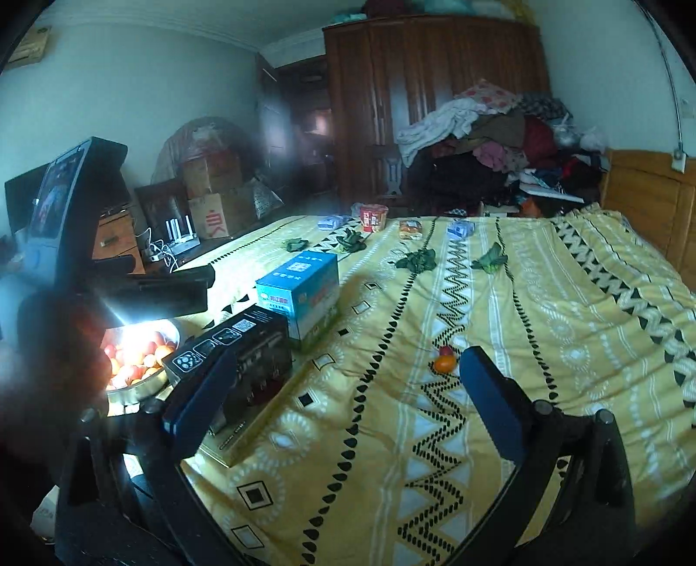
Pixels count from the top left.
- the metal bowl at column 144, row 388 depth (from camera): 12.5 inches
- range to the surface at column 369, row 134: 77.2 inches
- the dark red fruit at column 446, row 351 depth (from camera): 18.2 inches
- camera distance the surface at column 245, row 230 minus the surface at column 387, row 251: 39.2 inches
- deeper object, the surface at column 433, row 473 vs the surface at column 230, row 162: the surface at column 230, row 162
- dist the dark red fruit at column 446, row 351 to the metal bowl at column 144, row 388: 21.2 inches
